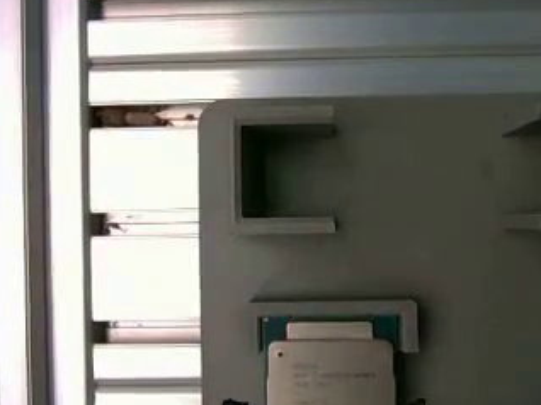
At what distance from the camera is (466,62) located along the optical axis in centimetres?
24.2

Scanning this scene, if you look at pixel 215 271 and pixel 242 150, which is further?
pixel 215 271

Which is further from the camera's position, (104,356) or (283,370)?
(104,356)

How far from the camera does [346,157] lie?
23.7cm

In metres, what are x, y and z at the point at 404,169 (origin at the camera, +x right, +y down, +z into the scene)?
(0.047, -0.012, 0.236)

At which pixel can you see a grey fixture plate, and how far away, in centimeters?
(502, 298), 23.3 centimeters

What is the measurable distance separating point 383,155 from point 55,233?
12.3 centimetres

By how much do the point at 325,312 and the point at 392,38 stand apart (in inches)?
3.99

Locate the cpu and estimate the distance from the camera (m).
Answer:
[332, 385], 0.222 m

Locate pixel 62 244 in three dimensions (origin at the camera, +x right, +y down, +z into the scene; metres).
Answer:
(-0.077, 0.015, 0.251)

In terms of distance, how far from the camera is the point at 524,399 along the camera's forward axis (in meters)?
0.233

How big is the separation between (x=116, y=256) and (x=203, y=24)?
0.091 metres

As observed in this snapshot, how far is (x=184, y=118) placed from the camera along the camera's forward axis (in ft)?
0.829

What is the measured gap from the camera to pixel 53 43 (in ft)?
0.827

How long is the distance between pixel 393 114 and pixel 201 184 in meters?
0.072

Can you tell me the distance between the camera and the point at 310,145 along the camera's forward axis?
0.783ft

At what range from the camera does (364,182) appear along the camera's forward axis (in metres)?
0.237

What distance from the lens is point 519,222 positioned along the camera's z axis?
218 mm
